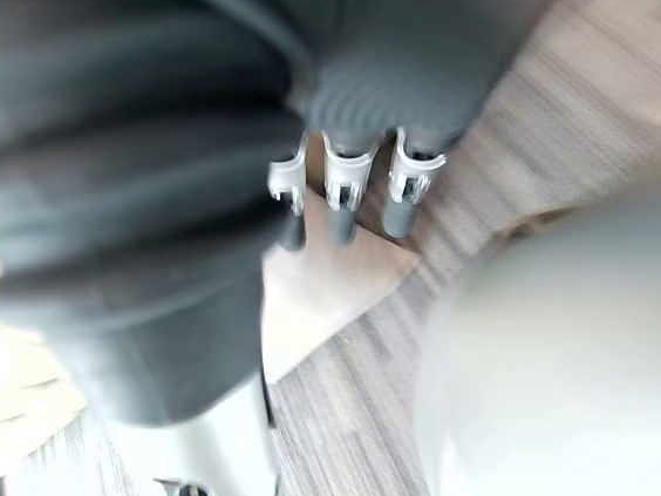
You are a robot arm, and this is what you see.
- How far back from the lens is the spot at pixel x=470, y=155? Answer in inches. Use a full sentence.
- The estimated depth of the spot at pixel x=470, y=155 from the camera is 23.2 inches.
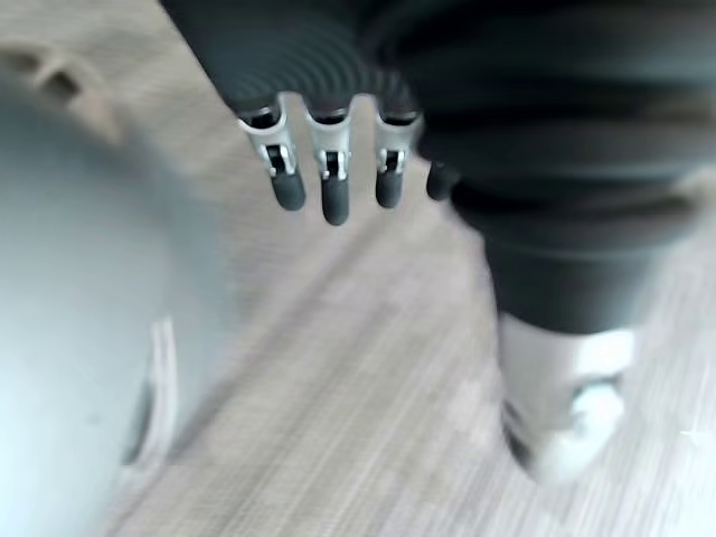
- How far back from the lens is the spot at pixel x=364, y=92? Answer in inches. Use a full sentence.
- The estimated depth of the spot at pixel x=364, y=92 from the camera is 2.5 inches.
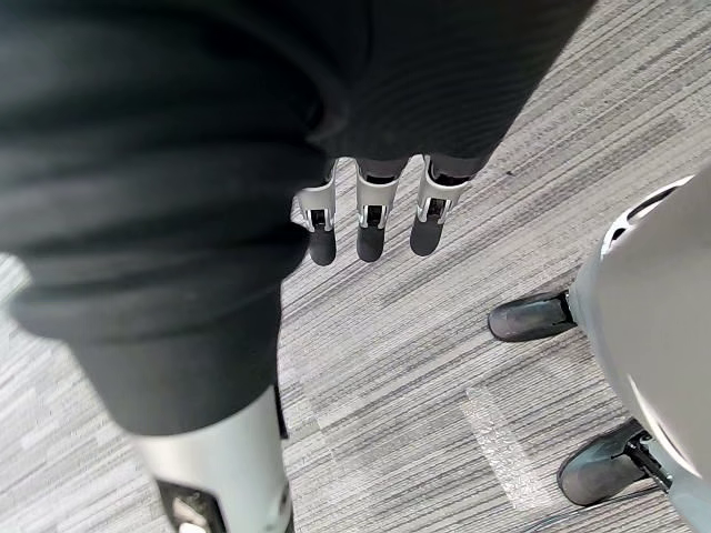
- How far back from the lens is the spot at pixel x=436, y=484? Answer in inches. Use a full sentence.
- The estimated depth of the spot at pixel x=436, y=484 from the camera is 22.2 inches.
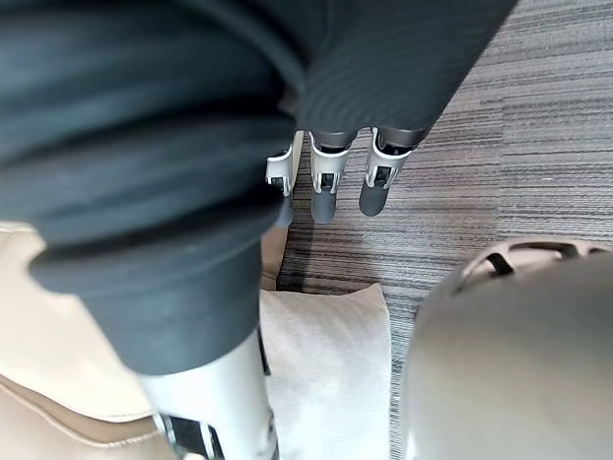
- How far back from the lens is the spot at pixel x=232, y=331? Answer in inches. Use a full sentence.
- The estimated depth of the spot at pixel x=232, y=331 from the camera is 2.6 inches.
